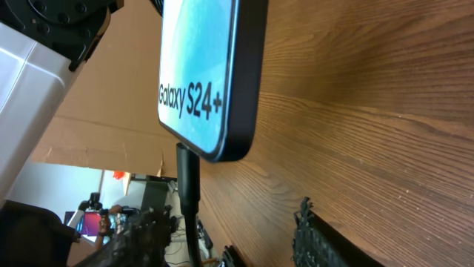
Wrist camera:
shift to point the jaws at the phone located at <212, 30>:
left: 0.005 m / up: 0.069 m
